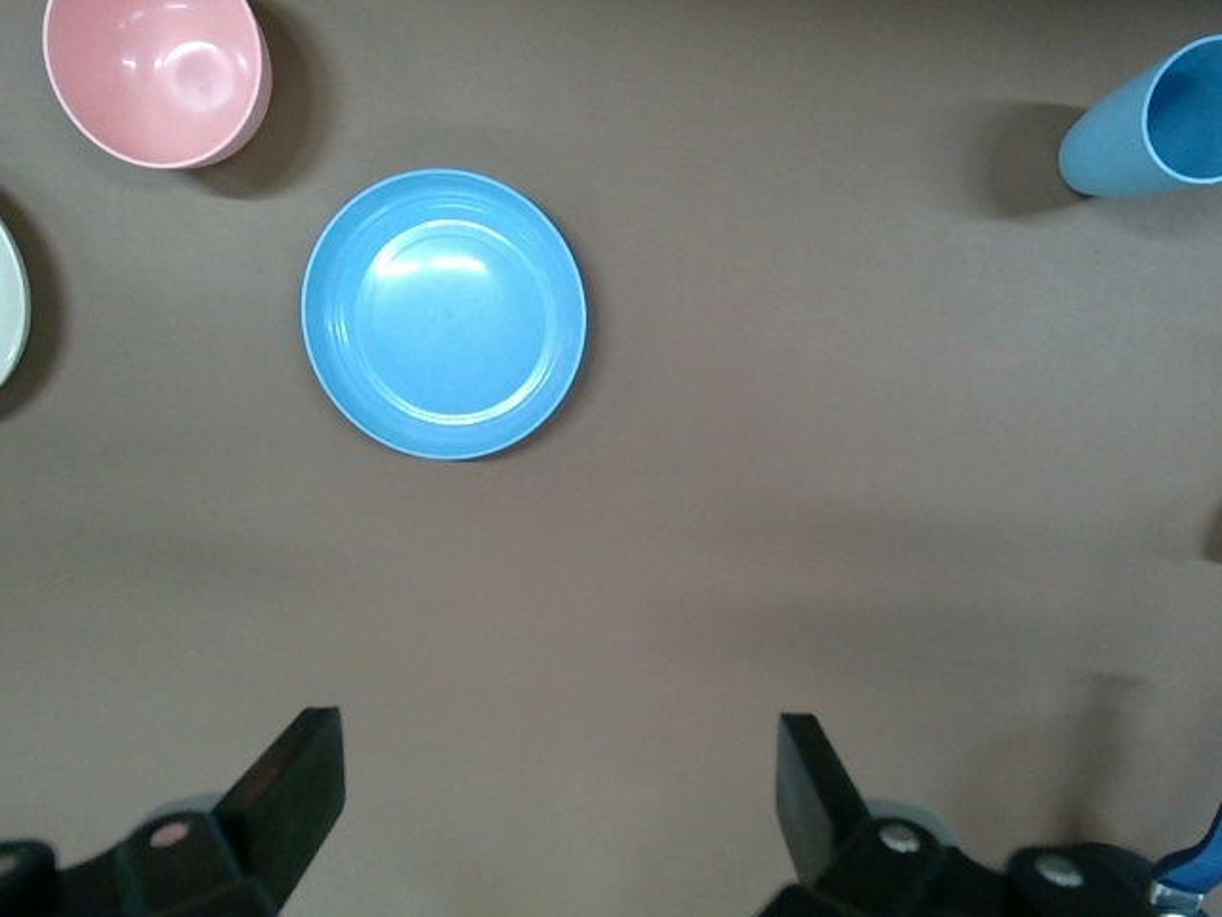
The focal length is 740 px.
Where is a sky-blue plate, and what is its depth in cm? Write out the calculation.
Position in the image: (443, 300)
Edges: (443, 170), (443, 459)
Size in the image = 459 - 170 = 289 px
Physical size ≈ 19.9 cm
Distance = focal length · physical size / size in the image = 740 · 19.9 / 289 = 51.0 cm
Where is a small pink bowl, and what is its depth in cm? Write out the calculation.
Position in the image: (163, 81)
Edges: (52, 84), (270, 84)
Size in the image = 270 - 52 = 218 px
Physical size ≈ 13.5 cm
Distance = focal length · physical size / size in the image = 740 · 13.5 / 218 = 45.8 cm
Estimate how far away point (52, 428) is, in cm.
55.2
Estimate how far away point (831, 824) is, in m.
0.12
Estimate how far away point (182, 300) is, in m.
0.54
